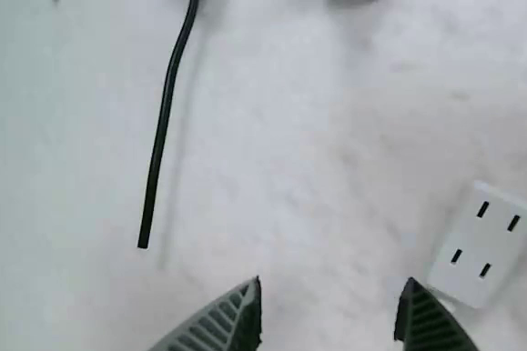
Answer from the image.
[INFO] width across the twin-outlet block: 3.0 centimetres.
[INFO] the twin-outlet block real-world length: 4.8 centimetres.
